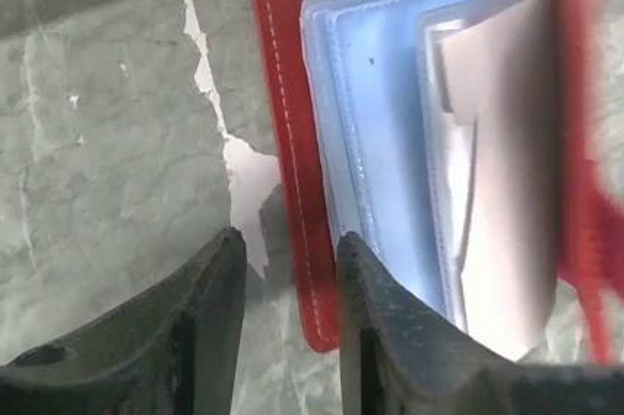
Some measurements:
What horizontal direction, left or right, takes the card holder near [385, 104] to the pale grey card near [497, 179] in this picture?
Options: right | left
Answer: right
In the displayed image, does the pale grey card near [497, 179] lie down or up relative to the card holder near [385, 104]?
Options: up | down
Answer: down
